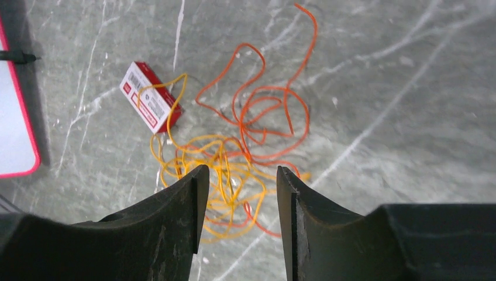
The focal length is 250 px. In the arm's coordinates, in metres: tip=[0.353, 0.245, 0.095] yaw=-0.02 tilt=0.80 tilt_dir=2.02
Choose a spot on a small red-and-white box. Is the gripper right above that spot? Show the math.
Small red-and-white box: at (157, 100)
Going straight down, the gripper lands at: (286, 145)
Gap right in the image ≈ -0.129 m
Gap up in the image ≈ 0.038 m
Image right, in the arm's axes = (cos(yaw), sin(yaw)) = (cos(-0.02), sin(-0.02)) = (1.000, -0.020)
Image up, in the arm's axes = (-sin(yaw), cos(yaw)) = (0.020, 1.000)
Move = gap right × image right + gap up × image up = -0.129 × (1.000, -0.020) + 0.038 × (0.020, 1.000) = (-0.128, 0.041) m
Goal = tip + move = (0.353, 0.245) + (-0.128, 0.041) = (0.225, 0.286) m
Distance to move = √((-0.128)² + 0.041²) = 0.134 m
Lined up (within 0.02 m)? 0.134 ≥ 0.02, so no
